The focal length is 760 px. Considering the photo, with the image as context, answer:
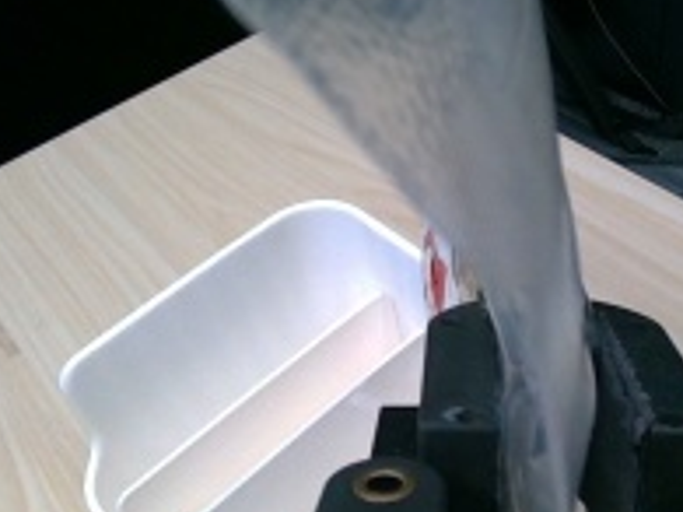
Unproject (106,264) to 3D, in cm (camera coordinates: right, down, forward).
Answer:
(-13.0, 0.6, 45.6)

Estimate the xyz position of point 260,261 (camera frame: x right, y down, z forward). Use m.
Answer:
(-0.031, 0.003, 0.312)

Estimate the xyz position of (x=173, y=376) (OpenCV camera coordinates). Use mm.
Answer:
(-64, 47, 306)

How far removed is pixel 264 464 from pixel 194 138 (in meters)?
0.305

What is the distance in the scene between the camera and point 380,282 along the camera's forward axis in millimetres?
312

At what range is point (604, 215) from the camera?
1.319 feet

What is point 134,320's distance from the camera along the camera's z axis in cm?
29.1

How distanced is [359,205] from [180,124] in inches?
6.32

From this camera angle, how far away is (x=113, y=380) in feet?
0.964

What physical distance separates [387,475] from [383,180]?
0.392 metres

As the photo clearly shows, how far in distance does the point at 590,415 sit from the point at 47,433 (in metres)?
0.344

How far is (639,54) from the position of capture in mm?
1410

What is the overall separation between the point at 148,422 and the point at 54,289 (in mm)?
174

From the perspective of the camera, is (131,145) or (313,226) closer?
(313,226)

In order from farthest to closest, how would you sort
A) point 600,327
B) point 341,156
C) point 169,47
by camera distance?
1. point 169,47
2. point 341,156
3. point 600,327

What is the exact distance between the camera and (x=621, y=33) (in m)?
1.418

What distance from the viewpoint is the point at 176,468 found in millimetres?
280

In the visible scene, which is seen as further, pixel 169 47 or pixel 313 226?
pixel 169 47

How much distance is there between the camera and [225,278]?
0.307 m

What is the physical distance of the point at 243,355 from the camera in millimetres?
320

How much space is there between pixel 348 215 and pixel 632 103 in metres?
1.346

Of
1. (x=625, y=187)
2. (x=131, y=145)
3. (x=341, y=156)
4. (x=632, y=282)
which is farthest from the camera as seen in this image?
(x=131, y=145)

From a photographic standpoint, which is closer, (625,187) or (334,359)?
(334,359)
